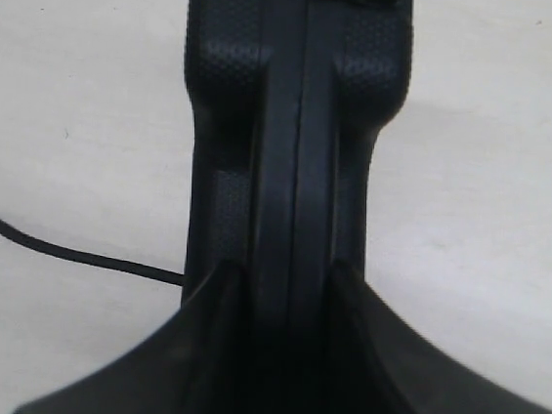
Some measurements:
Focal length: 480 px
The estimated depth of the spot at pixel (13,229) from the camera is 30 cm.
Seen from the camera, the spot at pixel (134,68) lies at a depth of 31 cm.
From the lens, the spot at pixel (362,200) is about 13 cm away.
